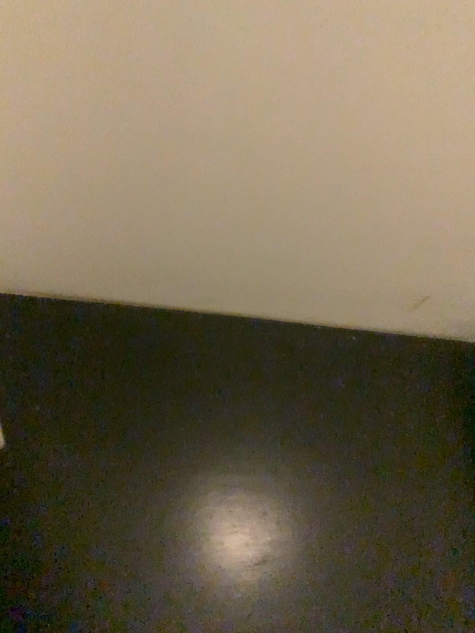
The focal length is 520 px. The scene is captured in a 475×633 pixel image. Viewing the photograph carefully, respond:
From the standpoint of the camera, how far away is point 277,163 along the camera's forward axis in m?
0.93

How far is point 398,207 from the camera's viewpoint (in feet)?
3.39

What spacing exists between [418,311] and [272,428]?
50cm

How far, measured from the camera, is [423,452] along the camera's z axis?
1301 mm

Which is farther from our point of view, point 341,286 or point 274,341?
point 274,341

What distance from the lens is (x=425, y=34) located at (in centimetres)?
73

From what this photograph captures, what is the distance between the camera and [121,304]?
4.27ft

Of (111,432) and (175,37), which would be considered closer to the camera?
(175,37)

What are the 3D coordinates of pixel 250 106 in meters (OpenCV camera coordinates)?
(0.02, -0.32, 0.82)

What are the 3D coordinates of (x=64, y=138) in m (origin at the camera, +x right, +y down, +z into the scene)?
(-0.29, -0.28, 0.87)

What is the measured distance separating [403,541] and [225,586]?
0.42m

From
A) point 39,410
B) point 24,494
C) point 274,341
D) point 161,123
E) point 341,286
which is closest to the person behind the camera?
point 161,123

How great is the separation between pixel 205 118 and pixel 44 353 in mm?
668

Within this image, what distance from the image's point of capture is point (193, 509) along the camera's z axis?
3.60 feet

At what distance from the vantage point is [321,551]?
43.9 inches

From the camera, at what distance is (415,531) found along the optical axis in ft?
3.91

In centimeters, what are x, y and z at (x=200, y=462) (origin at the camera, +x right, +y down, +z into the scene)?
(-8, 34, 115)

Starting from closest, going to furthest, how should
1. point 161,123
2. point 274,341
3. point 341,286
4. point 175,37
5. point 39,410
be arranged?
point 175,37 < point 161,123 < point 39,410 < point 341,286 < point 274,341

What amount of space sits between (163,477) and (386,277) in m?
0.68

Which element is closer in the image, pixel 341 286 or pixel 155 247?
pixel 155 247

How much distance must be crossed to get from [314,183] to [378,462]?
2.29 feet

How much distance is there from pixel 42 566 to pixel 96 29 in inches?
36.2

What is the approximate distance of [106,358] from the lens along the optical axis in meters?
1.23
